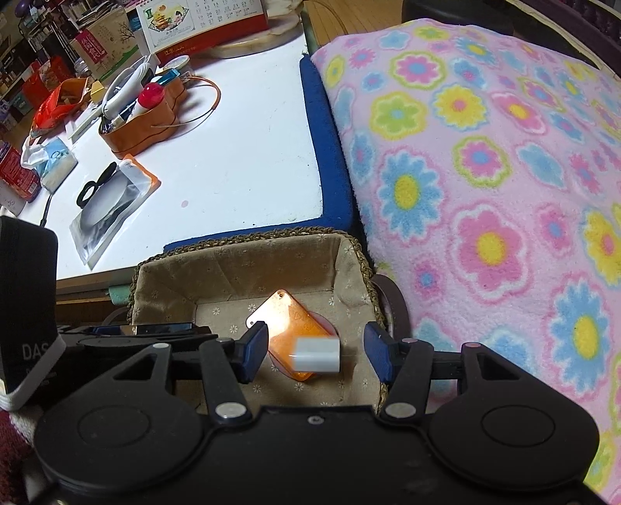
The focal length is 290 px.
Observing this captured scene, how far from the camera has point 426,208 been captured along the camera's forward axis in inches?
8.00

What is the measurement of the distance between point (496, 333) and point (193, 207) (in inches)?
12.77

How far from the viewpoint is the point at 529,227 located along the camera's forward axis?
0.162m

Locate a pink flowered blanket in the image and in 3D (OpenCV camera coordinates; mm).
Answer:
(484, 175), at (126, -63, 188)

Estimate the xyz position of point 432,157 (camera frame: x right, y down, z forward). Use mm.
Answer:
(92, -81, 213)

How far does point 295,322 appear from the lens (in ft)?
0.928

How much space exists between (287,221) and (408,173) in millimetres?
132

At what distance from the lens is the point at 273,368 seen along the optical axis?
0.939 feet

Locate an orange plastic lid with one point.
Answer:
(291, 326)

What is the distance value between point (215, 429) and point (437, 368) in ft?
0.227

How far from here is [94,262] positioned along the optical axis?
0.991 ft

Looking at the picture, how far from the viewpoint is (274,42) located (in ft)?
1.495

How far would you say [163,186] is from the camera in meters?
0.338

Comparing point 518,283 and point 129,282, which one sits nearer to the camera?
point 518,283

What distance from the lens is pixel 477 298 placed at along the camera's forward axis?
0.167 metres

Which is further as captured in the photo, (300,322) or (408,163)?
(300,322)

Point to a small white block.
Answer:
(316, 354)

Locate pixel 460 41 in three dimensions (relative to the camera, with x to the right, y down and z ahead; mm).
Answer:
(183, -278, 263)

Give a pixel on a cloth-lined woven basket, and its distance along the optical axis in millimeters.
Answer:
[241, 253], 256 millimeters

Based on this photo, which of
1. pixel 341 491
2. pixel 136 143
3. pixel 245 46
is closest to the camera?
pixel 341 491

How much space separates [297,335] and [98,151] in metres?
0.501
